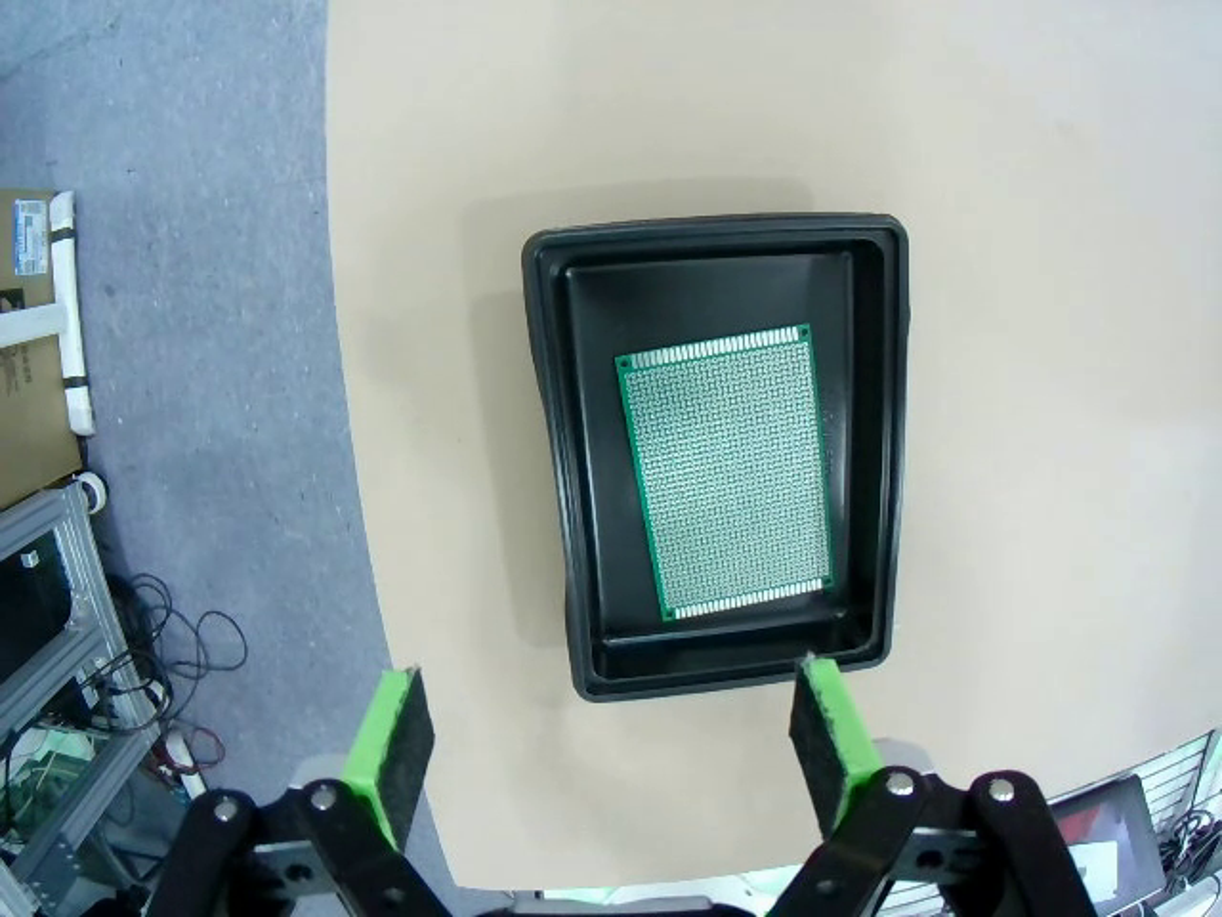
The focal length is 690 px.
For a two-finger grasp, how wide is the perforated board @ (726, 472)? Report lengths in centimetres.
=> The perforated board @ (726, 472): about 8.0 cm.
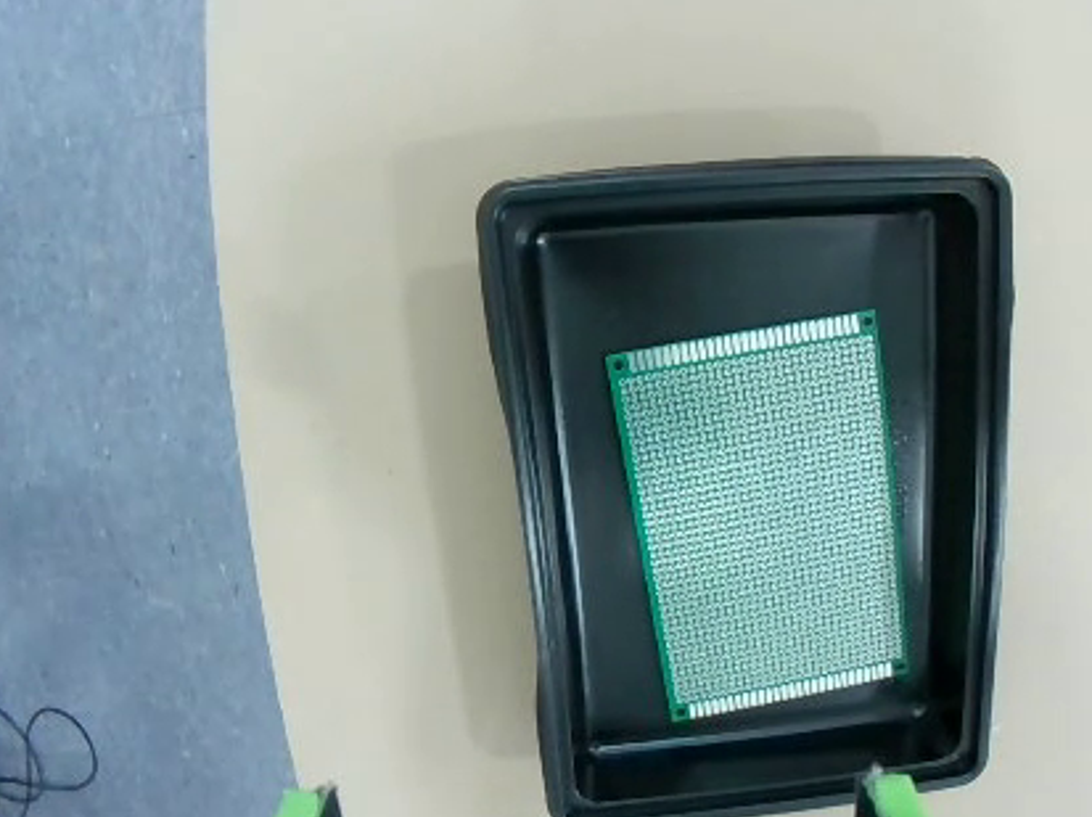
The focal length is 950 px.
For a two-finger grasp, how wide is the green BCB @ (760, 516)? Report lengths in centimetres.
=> The green BCB @ (760, 516): about 8.0 cm.
